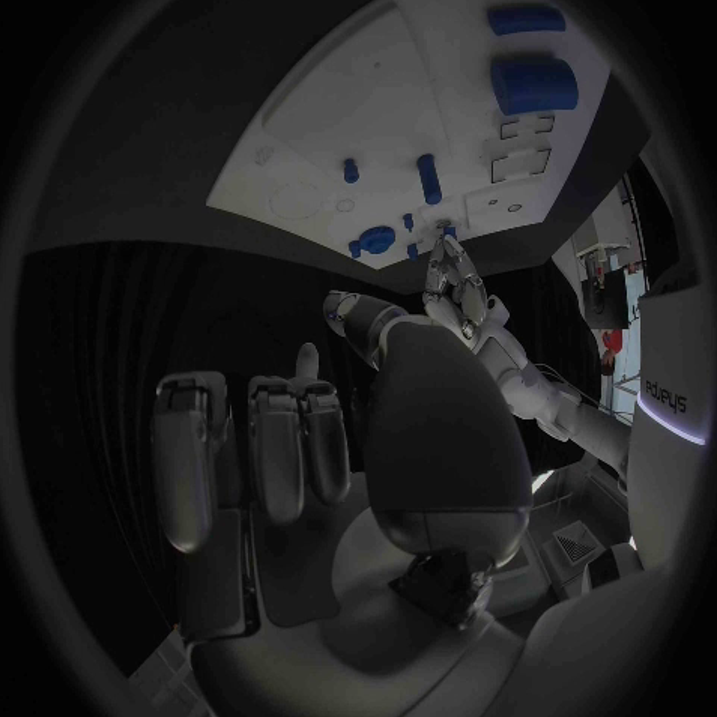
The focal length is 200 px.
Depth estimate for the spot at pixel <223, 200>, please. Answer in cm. 16.3 cm
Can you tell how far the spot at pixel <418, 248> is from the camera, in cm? 38.7 cm
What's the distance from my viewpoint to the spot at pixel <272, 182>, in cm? 16.6 cm
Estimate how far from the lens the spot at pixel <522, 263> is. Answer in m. 0.522 m
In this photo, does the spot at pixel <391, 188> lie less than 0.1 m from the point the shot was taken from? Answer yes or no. no
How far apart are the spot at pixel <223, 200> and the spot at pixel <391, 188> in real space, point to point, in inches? 7.3 in
